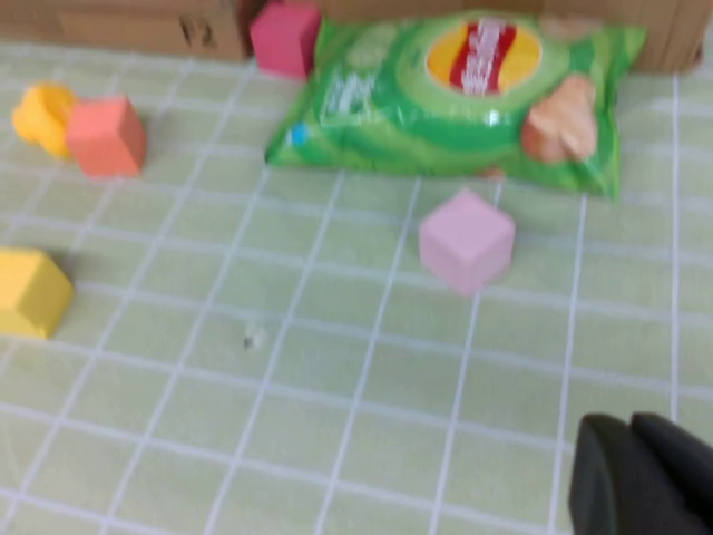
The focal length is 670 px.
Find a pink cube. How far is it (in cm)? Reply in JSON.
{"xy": [466, 239], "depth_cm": 34.4}
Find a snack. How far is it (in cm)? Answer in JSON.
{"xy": [471, 91], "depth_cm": 37.5}
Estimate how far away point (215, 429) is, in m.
0.335
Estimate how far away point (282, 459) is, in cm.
32.3
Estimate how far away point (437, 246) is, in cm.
35.2
